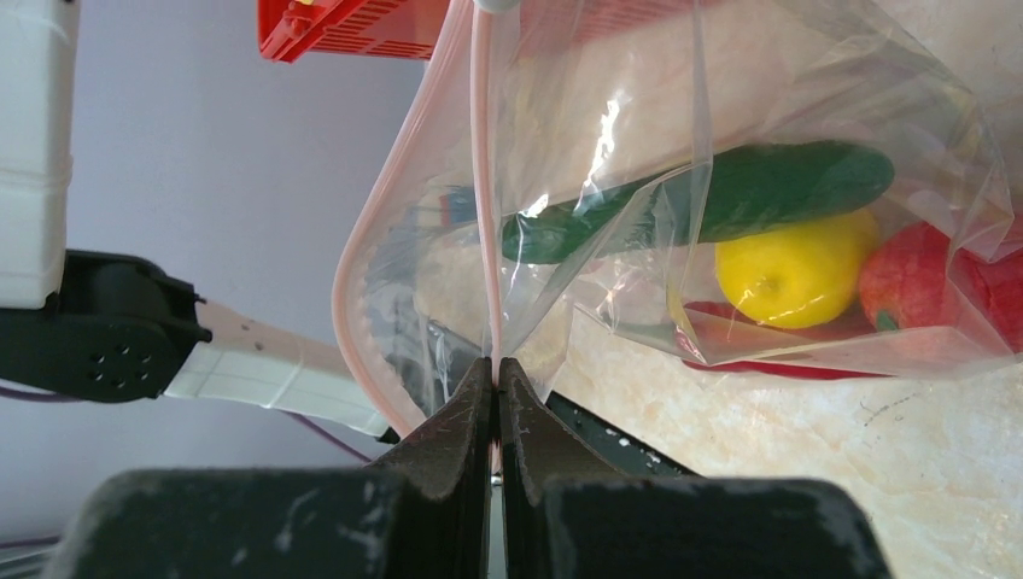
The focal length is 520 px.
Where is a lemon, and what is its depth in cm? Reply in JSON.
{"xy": [790, 273], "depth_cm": 24.6}
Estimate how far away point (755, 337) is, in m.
0.27
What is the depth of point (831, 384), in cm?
30.5
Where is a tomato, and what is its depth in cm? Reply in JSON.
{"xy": [935, 282], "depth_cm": 21.3}
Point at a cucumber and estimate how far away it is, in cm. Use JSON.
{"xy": [748, 187], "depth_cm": 22.0}
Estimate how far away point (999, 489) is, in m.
0.24
